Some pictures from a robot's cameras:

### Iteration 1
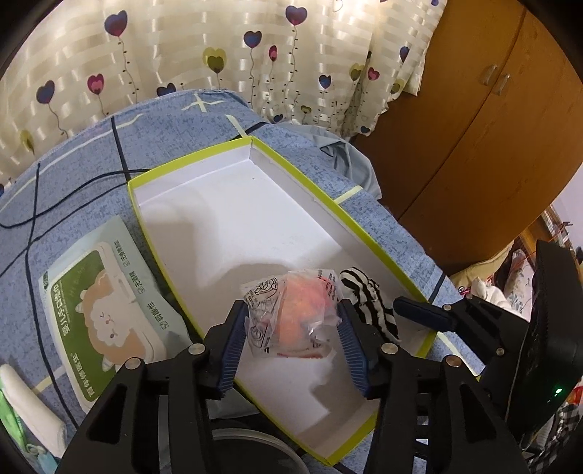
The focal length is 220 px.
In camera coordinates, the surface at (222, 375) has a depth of 6.9 cm.
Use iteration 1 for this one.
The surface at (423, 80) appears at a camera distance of 53.5 cm.
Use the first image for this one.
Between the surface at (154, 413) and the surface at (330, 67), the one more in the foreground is the surface at (154, 413).

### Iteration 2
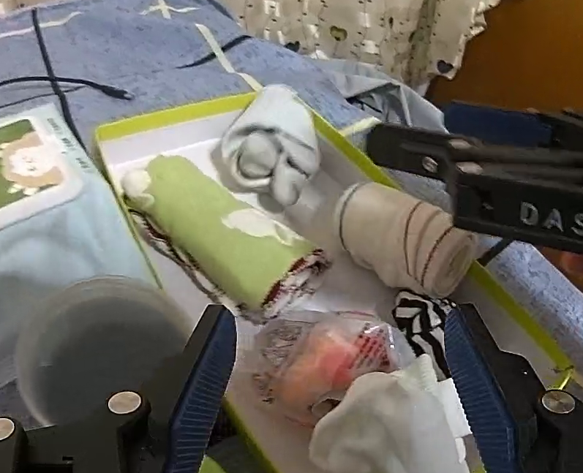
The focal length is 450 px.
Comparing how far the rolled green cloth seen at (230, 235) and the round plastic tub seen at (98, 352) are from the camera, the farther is the rolled green cloth.
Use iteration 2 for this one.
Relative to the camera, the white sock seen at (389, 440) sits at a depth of 14.2 cm.
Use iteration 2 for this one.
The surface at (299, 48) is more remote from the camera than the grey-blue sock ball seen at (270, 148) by 56.4 cm.
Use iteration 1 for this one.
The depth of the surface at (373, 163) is 90.5 cm.
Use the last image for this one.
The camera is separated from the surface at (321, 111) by 37.0 cm.
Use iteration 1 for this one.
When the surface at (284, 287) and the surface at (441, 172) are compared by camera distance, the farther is the surface at (441, 172).
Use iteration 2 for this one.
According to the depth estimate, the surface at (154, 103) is 35.3 cm from the camera.
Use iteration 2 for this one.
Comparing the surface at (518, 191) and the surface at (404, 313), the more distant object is the surface at (404, 313).
